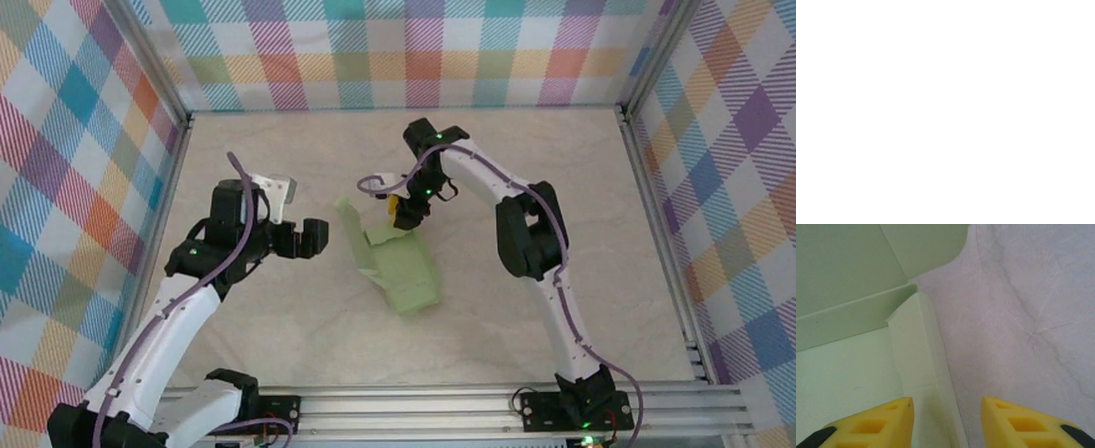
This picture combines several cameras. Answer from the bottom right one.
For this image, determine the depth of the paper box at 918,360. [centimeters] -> ~10.1 centimeters
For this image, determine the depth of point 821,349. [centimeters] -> ~15.0 centimeters
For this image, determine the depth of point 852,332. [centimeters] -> ~14.1 centimeters
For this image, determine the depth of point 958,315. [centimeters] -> ~14.0 centimeters
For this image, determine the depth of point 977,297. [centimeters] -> ~14.1 centimeters
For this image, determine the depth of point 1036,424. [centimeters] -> ~6.8 centimeters
